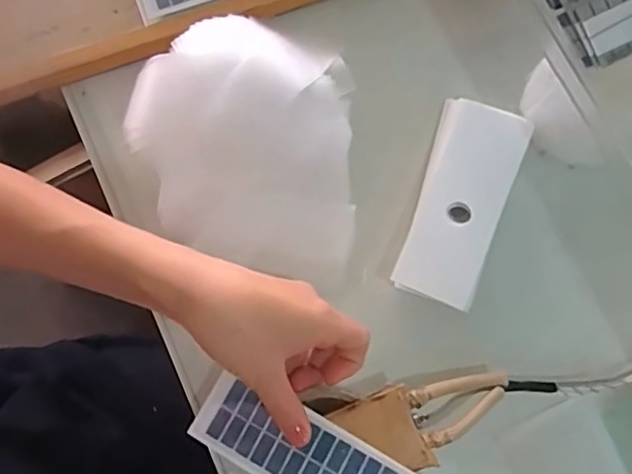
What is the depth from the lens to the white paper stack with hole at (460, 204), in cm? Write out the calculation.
Edge pixels: (492, 106), (427, 298)
Physical size across the line of sight ~ 14.5 cm
Size in pixels = sqrt((492 - 427)**2 + (298 - 106)**2) = 203 px
Focal length ~ 570 px
Distance from the camera = focal length * physical size / size in pixels = 570 * 14.5 / 203 = 40.7 cm
